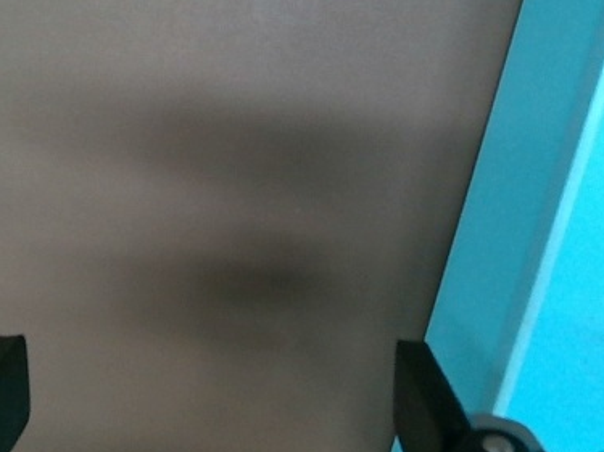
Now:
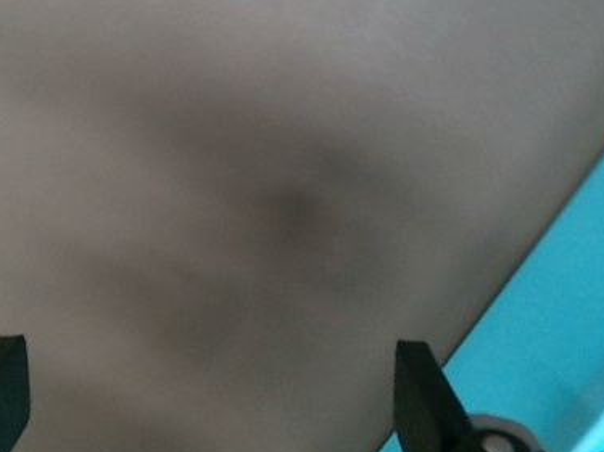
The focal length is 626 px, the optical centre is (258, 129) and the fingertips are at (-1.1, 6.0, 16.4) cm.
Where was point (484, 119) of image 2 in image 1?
[389, 57]
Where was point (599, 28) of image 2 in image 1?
out of view
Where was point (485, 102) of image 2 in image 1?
[384, 41]
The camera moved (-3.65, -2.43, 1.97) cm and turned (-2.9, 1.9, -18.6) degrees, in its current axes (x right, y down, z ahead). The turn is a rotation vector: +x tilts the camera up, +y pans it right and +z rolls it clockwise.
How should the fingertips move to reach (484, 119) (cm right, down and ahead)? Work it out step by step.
Same point in image 1: (389, 57)
Lens distortion: small
With the camera's turn undone = (389, 57) rotated by (2.9, -1.9, 18.6) degrees = (390, 68)
Shift in x = 390 − 484 = -94 px
Pixels from centre = 390 − 258 = 132 px
Depth = (focal length × move right − pixels from centre × move ahead) / shift = (626 × (-3.65) − 132 × 1.97) / (-94) = (-2284.9 − 260.04) / (-94) = -2544.94 / (-94) = 27.1 cm
Right of the camera = (x − centre x) × depth / focal length = (484 − 258) × 27.1 / 626 = 9.8 cm
Down from the camera = (y − centre y) × depth / focal length = (119 − 129) × 27.1 / 626 = -0.4 cm
From the fingertips = (right, down, depth) − fingertips = (9.8, -0.4, 27.1) − (-1.1, 6.0, 16.4) = (10.9, -6.4, 10.7) cm
If I closed now, would that point be between the fingertips? no
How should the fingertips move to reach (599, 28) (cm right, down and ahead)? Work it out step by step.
Same point in image 1: out of view, so can't triangulate
Depth ≈ 25.8 cm
Right of the camera ≈ 14.2 cm
Down from the camera ≈ -4.2 cm
From the fingertips = (right, down, depth) − fingertips = (14.2, -4.2, 25.8) − (-1.1, 6.0, 16.4) = (15.3, -10.2, 9.4) cm
If I closed now, would that point be between the fingertips? no
